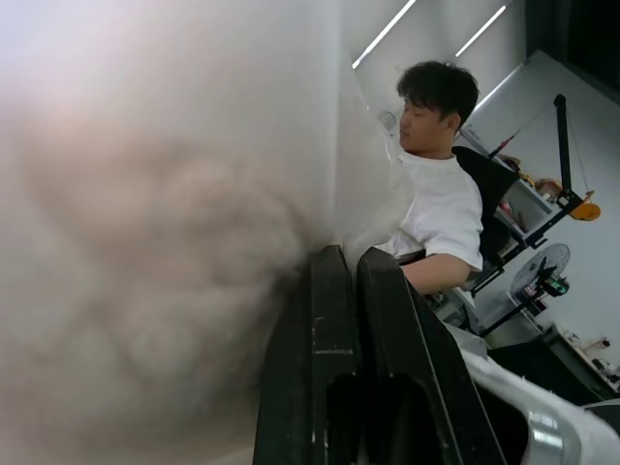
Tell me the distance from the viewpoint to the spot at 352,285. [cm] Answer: 7.5 centimeters
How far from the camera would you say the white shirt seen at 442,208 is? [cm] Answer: 101.4 centimeters
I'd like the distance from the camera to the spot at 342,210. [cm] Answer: 9.0 centimeters
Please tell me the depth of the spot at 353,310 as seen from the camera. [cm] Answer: 6.8 centimeters
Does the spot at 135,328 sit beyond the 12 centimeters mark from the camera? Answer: No
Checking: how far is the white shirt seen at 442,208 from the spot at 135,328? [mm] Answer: 1022 millimeters
